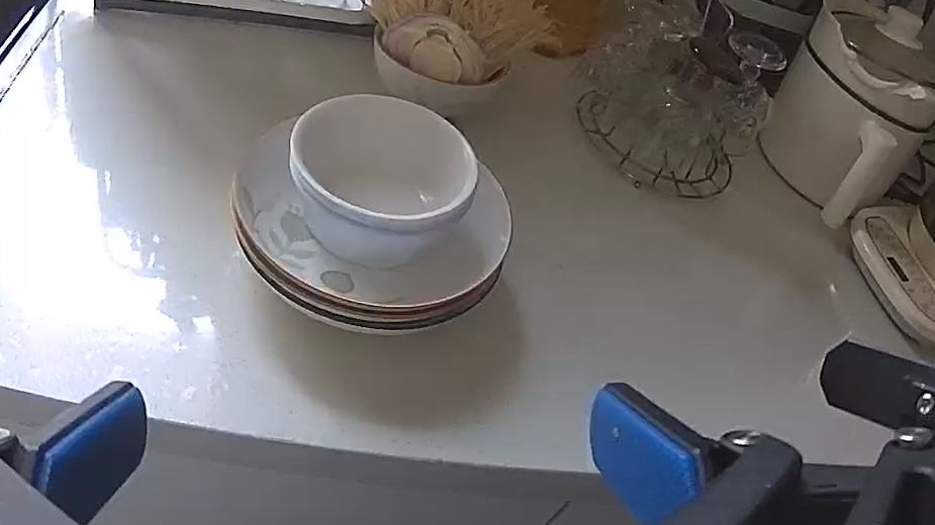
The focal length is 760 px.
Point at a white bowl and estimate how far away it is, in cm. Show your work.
Position in the image: (385, 173)
Edge pixels: (293, 180), (477, 180)
Size in the image = 477 - 293 = 184 px
True size ≈ 11.9 cm
Depth = focal length * true size / size in the image = 760 * 11.9 / 184 = 49.2 cm
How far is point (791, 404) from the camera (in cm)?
51.1
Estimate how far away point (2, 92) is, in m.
0.589
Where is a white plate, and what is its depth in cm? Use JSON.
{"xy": [470, 254], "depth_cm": 48.6}
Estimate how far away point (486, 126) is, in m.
0.682
